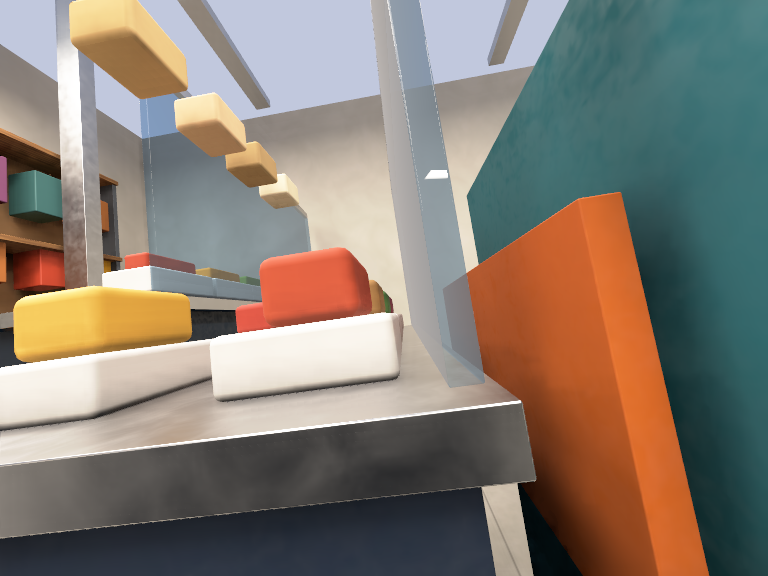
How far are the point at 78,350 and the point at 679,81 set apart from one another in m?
0.688

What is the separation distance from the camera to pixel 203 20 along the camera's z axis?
2.135 m

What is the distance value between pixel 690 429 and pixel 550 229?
23.5 centimetres

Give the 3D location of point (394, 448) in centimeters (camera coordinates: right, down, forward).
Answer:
(0.7, 10.5, 19.1)

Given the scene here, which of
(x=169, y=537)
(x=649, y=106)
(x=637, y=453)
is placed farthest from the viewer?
(x=649, y=106)

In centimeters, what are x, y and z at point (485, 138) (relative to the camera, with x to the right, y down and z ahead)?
(107.9, -158.9, 311.3)

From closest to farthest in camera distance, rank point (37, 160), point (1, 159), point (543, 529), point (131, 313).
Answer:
point (131, 313), point (543, 529), point (1, 159), point (37, 160)

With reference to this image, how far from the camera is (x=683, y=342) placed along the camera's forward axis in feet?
0.911

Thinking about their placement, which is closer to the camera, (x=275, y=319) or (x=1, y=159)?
(x=275, y=319)

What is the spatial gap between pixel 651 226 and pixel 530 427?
0.348 m

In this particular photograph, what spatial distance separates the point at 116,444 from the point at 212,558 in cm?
11.2

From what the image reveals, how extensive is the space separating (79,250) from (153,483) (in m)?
2.362

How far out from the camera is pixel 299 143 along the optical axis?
3.258 metres

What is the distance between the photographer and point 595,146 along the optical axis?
1.160 feet

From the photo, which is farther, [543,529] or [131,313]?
[543,529]

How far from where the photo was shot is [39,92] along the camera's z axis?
242.1cm

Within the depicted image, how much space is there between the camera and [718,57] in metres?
0.217

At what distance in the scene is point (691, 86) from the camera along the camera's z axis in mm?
238

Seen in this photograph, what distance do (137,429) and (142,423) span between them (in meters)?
0.022

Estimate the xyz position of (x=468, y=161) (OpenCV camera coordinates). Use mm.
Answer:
(896, -1341, 3104)

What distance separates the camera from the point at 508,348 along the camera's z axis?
53.2 centimetres

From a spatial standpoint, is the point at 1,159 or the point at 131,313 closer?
the point at 131,313

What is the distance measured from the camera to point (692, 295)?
10.33 inches
